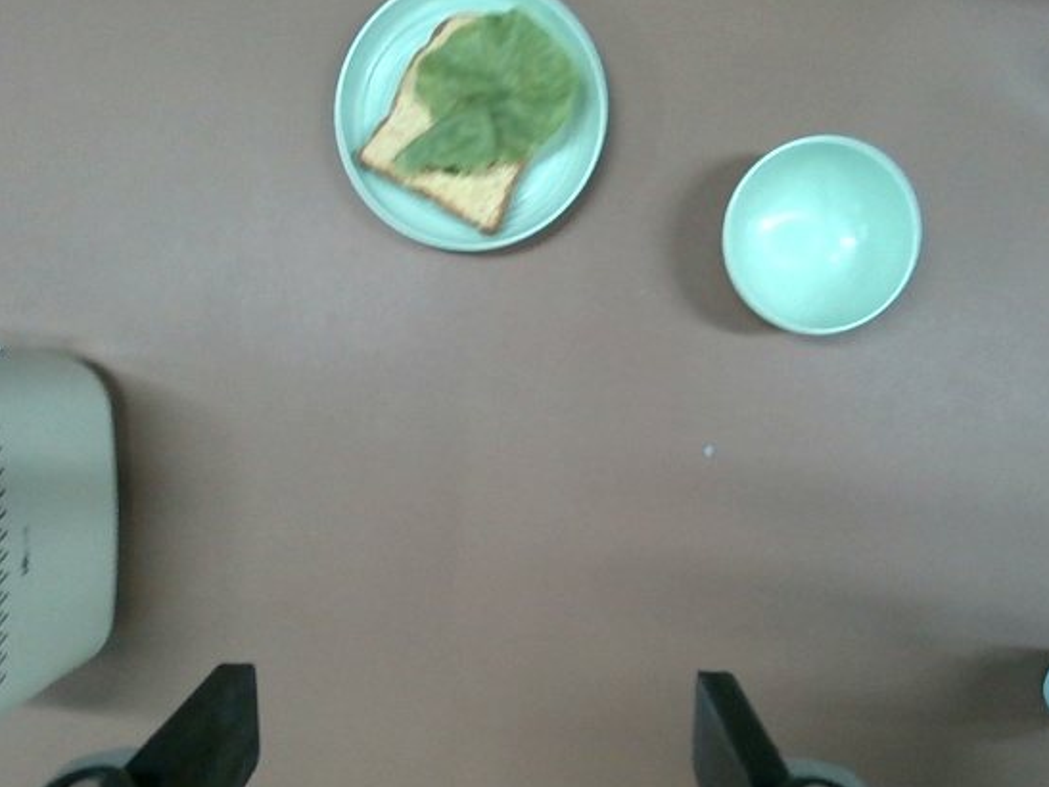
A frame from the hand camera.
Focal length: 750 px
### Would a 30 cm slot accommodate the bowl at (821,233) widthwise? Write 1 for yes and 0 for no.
1

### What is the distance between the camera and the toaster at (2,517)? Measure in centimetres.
46.1 cm

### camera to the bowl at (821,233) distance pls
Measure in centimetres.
55.1 cm

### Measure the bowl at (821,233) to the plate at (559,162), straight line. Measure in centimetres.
20.3 cm

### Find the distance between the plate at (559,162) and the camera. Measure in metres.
0.557 m

